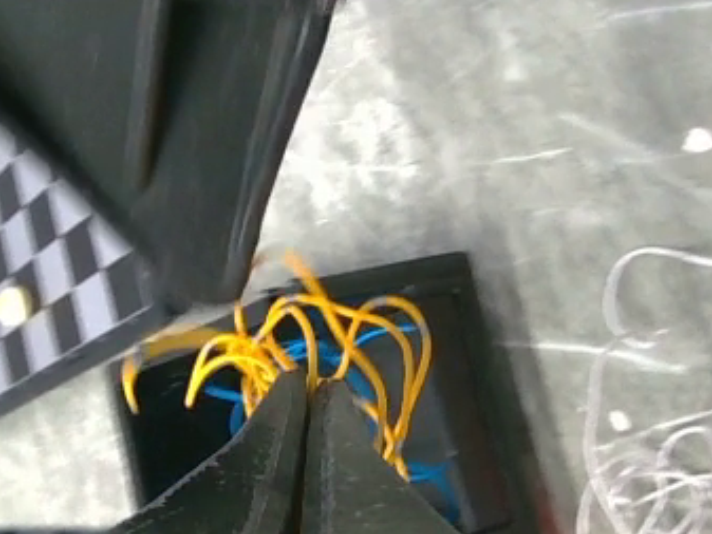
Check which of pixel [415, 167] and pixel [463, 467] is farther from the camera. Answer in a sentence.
In this photo, of pixel [415, 167] and pixel [463, 467], the more distant one is pixel [415, 167].
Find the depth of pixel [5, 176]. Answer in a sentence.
From the look of it, pixel [5, 176] is 57.2 cm from the camera.
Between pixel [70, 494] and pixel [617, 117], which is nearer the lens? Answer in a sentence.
Of pixel [617, 117] and pixel [70, 494], the one in front from the camera's view is pixel [617, 117].
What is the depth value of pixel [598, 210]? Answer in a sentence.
The distance between the camera and pixel [598, 210] comes out to 31.6 cm.
